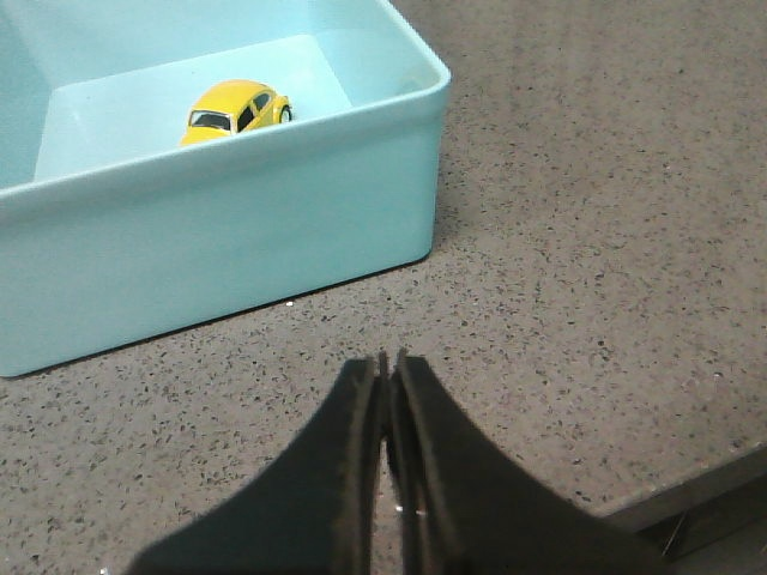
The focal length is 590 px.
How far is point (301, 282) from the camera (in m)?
0.291
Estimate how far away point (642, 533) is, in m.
0.228
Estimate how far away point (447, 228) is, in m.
0.328
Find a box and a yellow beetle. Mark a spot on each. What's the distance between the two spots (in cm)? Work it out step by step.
Box: at (137, 236), depth ≈ 24.0 cm
Yellow beetle: at (235, 107), depth ≈ 35.9 cm
Offset in the image plane ≈ 8.4 cm
Depth offset = 35.9 - 24.0 = 11.9 cm
Straight-line distance = √(offset in the image plane² + depth offset²) = √(8.4² + 11.9²) = 14.6 cm
